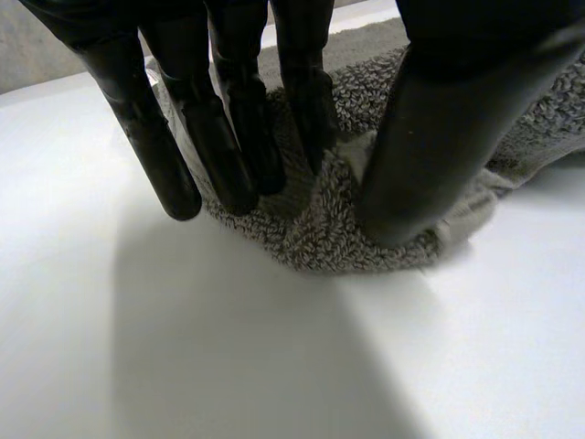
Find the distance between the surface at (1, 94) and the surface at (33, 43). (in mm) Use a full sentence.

From the surface at (1, 94) to the surface at (33, 43) it is 98 millimeters.

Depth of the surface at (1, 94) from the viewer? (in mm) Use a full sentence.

In this image, the depth of the surface at (1, 94) is roughly 565 millimeters.

